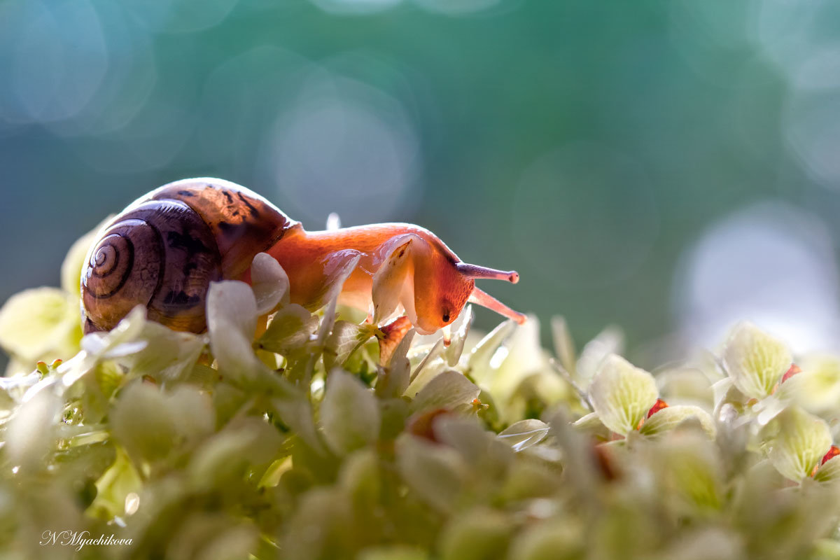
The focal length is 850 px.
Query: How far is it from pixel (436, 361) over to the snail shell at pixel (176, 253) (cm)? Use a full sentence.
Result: The real-world distance between pixel (436, 361) and the snail shell at pixel (176, 253) is approximately 3.3 centimeters.
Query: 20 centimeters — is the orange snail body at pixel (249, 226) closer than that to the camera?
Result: yes
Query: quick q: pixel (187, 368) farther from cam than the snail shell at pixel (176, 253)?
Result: no
